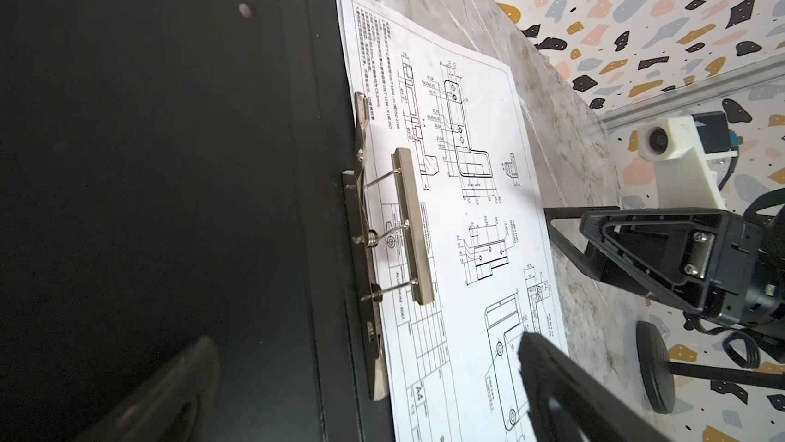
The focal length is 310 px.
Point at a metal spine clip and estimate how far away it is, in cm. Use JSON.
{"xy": [365, 236], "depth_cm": 14.7}
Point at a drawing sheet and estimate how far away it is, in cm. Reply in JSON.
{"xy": [445, 105], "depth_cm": 23.2}
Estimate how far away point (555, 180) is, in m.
0.363
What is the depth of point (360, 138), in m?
0.159
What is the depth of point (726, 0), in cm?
40.7
